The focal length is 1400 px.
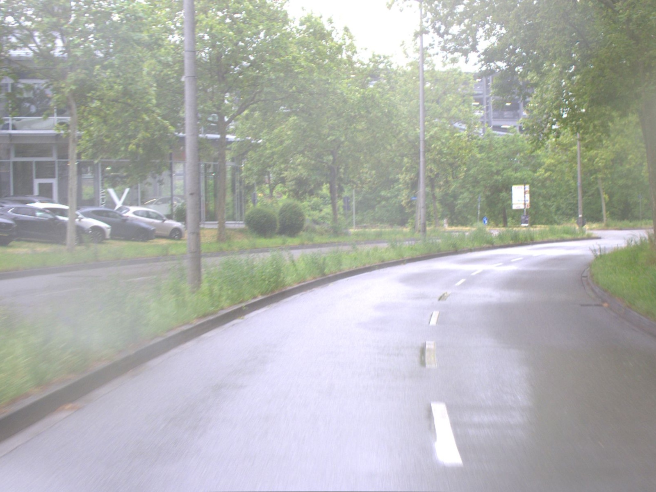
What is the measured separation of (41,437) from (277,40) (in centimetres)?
4681

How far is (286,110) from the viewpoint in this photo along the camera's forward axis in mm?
61863

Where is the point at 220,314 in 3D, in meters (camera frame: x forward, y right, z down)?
(19.76, -1.51, 0.96)

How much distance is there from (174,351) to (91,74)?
26662 millimetres

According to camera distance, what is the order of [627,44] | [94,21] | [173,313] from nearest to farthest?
[173,313], [627,44], [94,21]

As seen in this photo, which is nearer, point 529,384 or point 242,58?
point 529,384

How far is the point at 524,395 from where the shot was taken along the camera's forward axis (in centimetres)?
1230

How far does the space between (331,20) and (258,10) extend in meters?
4.96

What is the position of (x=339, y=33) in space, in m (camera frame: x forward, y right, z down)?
(60.66, 0.49, -9.10)

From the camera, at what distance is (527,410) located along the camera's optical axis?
1144 centimetres

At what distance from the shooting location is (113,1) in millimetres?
42965

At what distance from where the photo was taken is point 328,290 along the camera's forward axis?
94.0 ft

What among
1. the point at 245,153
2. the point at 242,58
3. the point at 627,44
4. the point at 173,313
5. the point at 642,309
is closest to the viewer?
the point at 173,313

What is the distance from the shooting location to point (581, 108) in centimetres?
6456

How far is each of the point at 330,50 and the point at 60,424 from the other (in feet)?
162

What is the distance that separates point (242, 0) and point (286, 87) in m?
4.42

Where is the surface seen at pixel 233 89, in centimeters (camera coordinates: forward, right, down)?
(5921, -399, -656)

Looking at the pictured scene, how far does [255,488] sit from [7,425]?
224 cm

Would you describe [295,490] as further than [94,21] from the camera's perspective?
No

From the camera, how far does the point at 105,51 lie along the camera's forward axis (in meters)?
41.5

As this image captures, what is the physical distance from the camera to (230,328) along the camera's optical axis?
19.4 m

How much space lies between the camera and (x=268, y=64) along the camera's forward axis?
58.0m
